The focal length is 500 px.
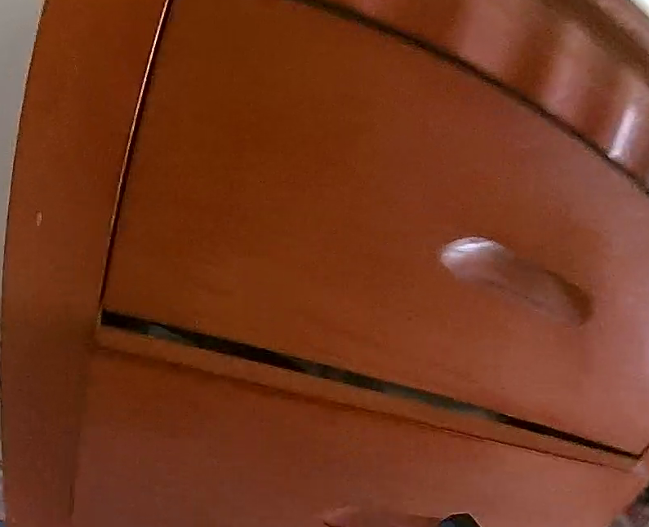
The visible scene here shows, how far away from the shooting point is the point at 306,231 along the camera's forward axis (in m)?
0.21

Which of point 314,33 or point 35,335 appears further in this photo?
point 35,335

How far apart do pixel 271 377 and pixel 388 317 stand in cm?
6.1

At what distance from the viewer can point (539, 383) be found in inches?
10.42

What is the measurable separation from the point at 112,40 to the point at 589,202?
0.716 feet

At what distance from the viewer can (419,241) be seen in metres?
0.22

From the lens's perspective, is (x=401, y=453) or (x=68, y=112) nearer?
(x=68, y=112)

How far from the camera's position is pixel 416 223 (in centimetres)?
21.3

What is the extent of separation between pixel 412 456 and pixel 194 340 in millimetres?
124

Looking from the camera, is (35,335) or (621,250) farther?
(621,250)

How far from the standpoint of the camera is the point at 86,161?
177 mm

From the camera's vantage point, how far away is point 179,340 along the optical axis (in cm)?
21.7

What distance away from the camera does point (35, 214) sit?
18.0cm

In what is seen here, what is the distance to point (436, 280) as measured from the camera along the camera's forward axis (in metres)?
0.23

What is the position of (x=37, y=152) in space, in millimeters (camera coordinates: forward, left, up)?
(171, 108, 49)

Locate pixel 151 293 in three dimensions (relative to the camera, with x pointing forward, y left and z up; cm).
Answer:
(20.6, 7.4, -1.2)

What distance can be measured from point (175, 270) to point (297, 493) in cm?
13.2

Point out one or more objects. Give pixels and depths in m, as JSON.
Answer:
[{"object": "bottom drawer", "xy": [268, 467], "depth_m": 0.228}, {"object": "top drawer", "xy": [342, 205], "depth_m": 0.205}, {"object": "orange wooden nightstand", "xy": [56, 271], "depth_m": 0.192}, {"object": "oval wooden handle", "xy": [513, 283], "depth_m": 0.235}]
